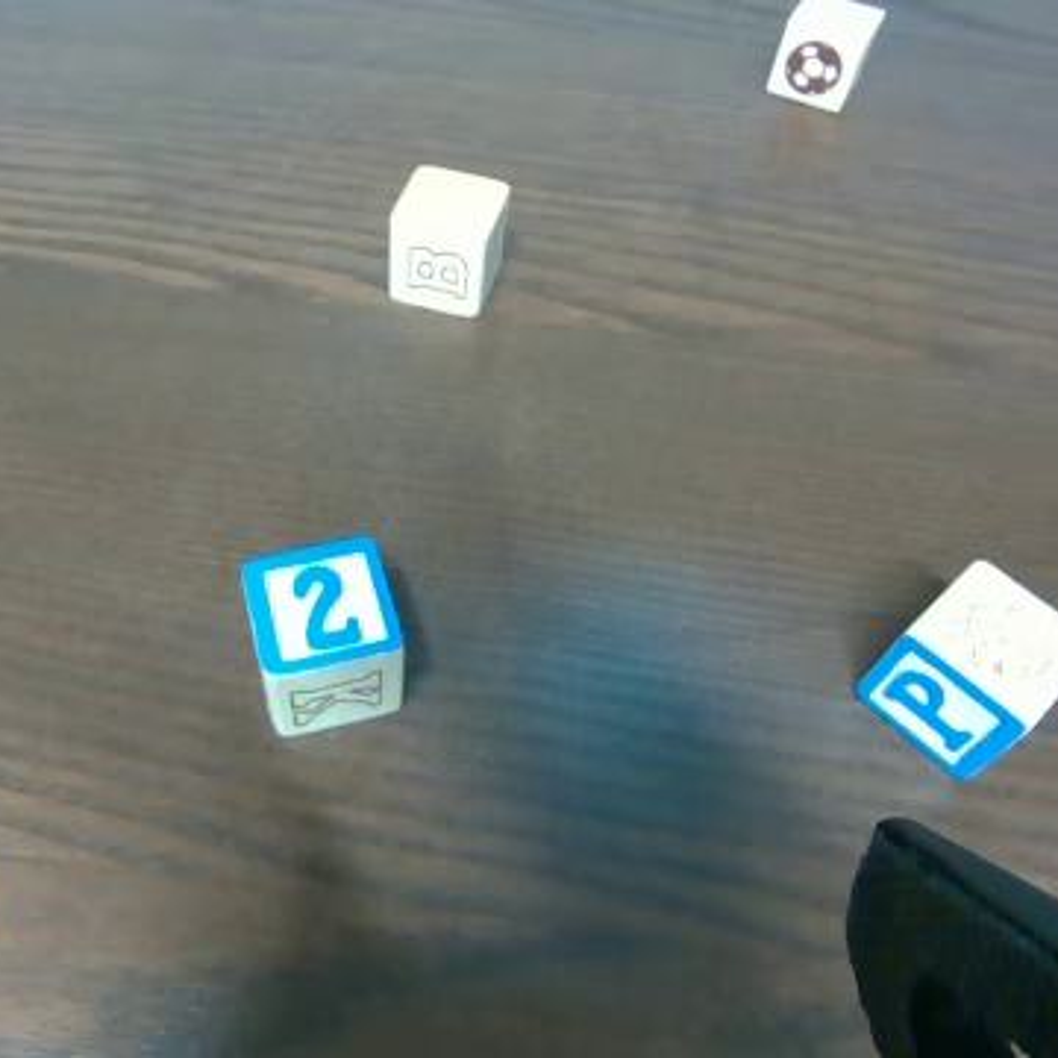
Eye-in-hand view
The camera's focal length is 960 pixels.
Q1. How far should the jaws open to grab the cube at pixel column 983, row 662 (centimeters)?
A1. 4.1

